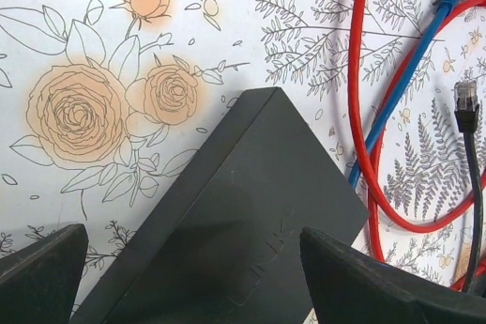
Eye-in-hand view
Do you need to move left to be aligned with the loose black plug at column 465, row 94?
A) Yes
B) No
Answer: B) No
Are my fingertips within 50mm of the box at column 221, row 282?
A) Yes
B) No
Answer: A) Yes
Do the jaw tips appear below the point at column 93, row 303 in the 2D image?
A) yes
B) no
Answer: B) no
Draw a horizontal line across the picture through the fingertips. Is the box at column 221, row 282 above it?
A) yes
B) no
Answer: B) no
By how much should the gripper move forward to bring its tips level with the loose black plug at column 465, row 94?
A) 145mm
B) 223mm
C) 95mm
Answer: A) 145mm
